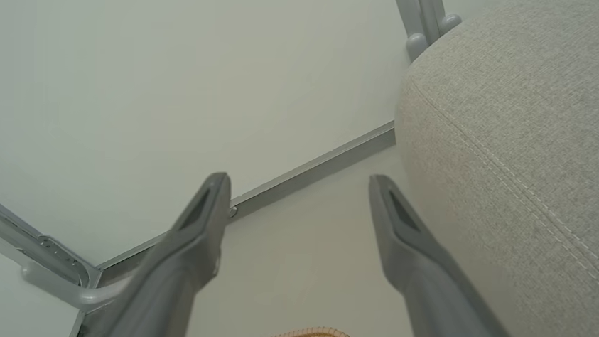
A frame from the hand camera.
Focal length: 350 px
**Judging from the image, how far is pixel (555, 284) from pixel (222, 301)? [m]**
About 0.696 m apart.

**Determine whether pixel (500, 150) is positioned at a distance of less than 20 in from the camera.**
Yes

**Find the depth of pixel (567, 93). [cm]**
It's about 25.5 cm away.

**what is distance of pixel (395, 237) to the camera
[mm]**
81 mm or so.

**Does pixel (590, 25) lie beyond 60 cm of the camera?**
No

